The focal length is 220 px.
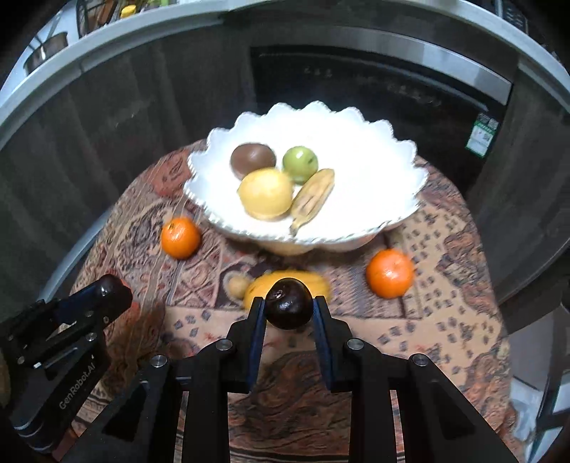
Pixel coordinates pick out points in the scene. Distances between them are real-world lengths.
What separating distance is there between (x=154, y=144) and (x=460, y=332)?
638mm

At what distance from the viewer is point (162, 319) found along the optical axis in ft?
0.635

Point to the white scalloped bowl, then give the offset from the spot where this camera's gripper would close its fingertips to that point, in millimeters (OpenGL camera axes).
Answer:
(374, 157), offset (123, 162, -152)

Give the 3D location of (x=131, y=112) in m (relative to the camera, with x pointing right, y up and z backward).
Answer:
(-0.332, 0.281, -0.312)

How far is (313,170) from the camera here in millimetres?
265

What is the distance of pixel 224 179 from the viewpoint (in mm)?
282

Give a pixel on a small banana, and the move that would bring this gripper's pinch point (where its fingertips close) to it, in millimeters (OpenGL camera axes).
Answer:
(314, 198), offset (27, 88, -108)

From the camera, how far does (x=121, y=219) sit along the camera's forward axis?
11.25 inches

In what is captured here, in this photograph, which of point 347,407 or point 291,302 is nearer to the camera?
point 291,302

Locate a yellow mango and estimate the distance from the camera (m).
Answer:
[260, 289], 0.178 m

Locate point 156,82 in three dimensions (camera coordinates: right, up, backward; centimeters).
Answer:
(-28.7, 35.4, -31.6)

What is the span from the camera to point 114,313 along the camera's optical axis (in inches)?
4.57

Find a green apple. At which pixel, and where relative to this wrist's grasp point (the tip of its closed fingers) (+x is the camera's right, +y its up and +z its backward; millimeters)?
[300,164], offset (14, 135, -129)

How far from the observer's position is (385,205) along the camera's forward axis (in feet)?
0.762

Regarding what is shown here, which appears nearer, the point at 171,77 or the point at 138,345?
the point at 138,345

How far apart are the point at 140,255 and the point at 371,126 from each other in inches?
14.80

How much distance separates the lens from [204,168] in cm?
25.8

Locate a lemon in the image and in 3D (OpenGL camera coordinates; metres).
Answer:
(265, 194), at (-0.023, 0.051, -0.220)

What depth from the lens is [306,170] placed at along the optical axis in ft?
0.857

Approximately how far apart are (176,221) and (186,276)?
0.203ft

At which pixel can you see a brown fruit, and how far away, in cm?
(253,160), 26.2 cm

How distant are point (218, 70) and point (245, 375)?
63.4 centimetres

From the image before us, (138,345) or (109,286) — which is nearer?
(109,286)
